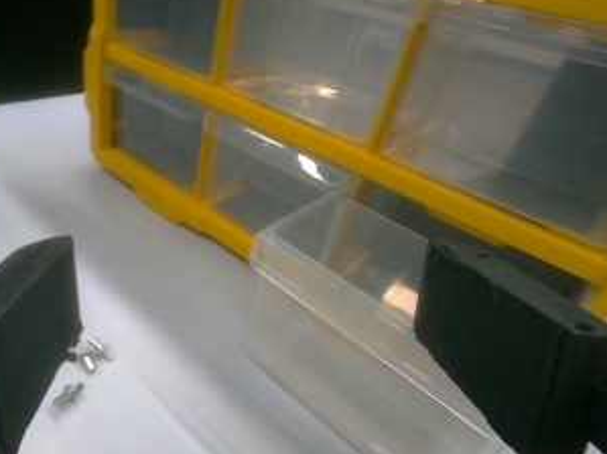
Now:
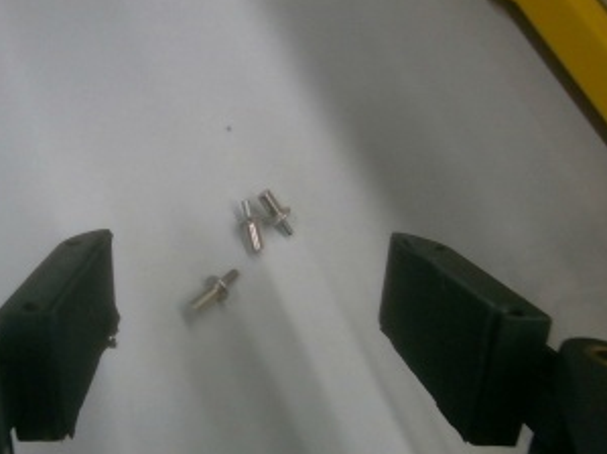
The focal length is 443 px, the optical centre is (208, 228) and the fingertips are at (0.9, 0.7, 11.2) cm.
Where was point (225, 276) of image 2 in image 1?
[76, 385]
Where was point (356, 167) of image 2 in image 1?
[143, 318]
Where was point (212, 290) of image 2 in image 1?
[67, 392]
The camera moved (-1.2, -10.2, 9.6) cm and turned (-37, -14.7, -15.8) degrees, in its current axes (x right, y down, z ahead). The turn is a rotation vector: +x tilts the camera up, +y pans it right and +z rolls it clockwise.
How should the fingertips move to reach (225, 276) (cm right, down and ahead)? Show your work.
In image 1: (76, 385)
Lens distortion: small
Corrected for the turn = (76, 385) rotated by (37, 14.7, 15.8) degrees = (199, 65)
Shift in y = 65 - 276 = -211 px
Pixels from centre = 65 - 228 = -163 px
Depth = (focal length * move down - pixels from centre * move ahead) / shift = (443 * (-10.2) - (-163) * 9.6) / (-211) = (-4518.6 - (-1564.8)) / (-211) = -2953.8 / (-211) = 14.0 cm
Right of the camera = (x - centre x) * depth / focal length = (225 - 208) * 14.0 / 443 = 0.5 cm
Down from the camera = (y - centre y) * depth / focal length = (276 - 228) * 14.0 / 443 = 1.5 cm
Offset = (right, down, depth) - fingertips = (0.5, 1.5, 14.0) - (0.9, 0.7, 11.2) = (-0.4, 0.8, 2.8) cm
Would closing now pinch that exact spot? no
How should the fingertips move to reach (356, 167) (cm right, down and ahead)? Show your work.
In image 1: (143, 318)
Lens distortion: small
Corrected for the turn = (143, 318) rotated by (37, 14.7, 15.8) degrees = (279, 12)
Shift in y = 12 - 167 = -155 px
Pixels from centre = 12 - 228 = -216 px
Depth = (focal length * move down - pixels from centre * move ahead) / shift = (443 * (-10.2) - (-216) * 9.6) / (-155) = (-4518.6 - (-2073.6)) / (-155) = -2445 / (-155) = 15.8 cm
Right of the camera = (x - centre x) * depth / focal length = (356 - 208) * 15.8 / 443 = 5.3 cm
Down from the camera = (y - centre y) * depth / focal length = (167 - 228) * 15.8 / 443 = -2.2 cm
Offset = (right, down, depth) - fingertips = (5.3, -2.2, 15.8) - (0.9, 0.7, 11.2) = (4.4, -2.9, 4.6) cm
Would closing now pinch that exact spot? no
